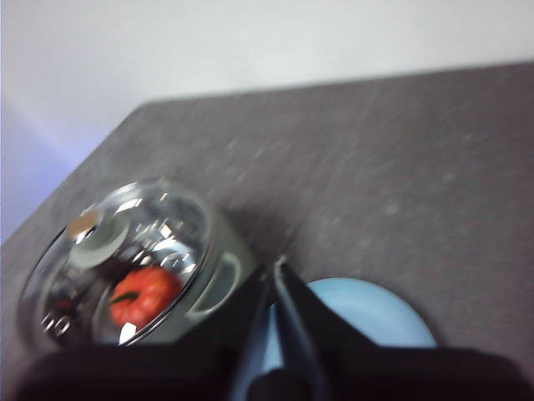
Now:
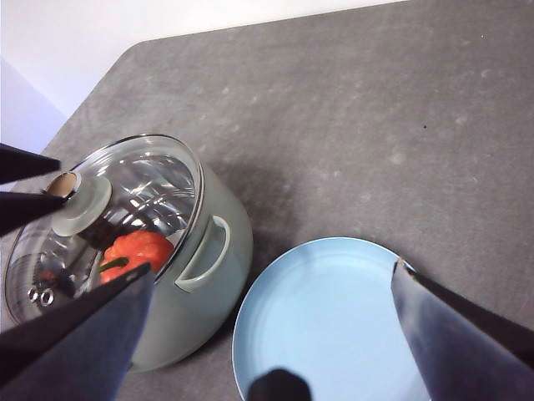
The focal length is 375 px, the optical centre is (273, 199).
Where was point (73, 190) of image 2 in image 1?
[94, 226]
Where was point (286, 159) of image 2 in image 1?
[289, 208]
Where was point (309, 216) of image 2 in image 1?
[311, 260]
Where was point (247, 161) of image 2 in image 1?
[251, 209]
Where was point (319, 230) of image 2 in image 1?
[321, 272]
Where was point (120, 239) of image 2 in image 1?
[131, 274]
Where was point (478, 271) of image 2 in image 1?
[471, 313]
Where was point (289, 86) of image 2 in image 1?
[291, 143]
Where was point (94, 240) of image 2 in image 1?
[104, 276]
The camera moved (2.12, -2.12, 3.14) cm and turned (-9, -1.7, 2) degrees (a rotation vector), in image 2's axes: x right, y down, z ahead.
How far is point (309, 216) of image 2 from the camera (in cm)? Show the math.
Same point in image 1: (311, 260)
Lens distortion: small
Without the rotation = (311, 260) rotated by (9, 1.7, -2) degrees = (323, 199)
Parallax in y = 199 − 216 = -17 px
Pixels from centre = 199 − 199 = 0 px
Depth = (focal length × move down − pixels from centre × move ahead) ÷ parallax = (375 × (-2.12) − 0 × 3.14) ÷ (-17) = (-795 − 0) ÷ (-17) = -795 ÷ (-17) = 46.8 cm
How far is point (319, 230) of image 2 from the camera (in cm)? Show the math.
Same point in image 1: (321, 272)
Lens distortion: small
Without the rotation = (321, 272) rotated by (9, 1.7, -2) degrees = (333, 211)
Parallax in y = 211 − 230 = -19 px
Pixels from centre = 211 − 199 = 12 px
Depth = (focal length × move down − pixels from centre × move ahead) ÷ parallax = (375 × (-2.12) − 12 × 3.14) ÷ (-19) = (-795 − 37.68) ÷ (-19) = -832.68 ÷ (-19) = 43.8 cm
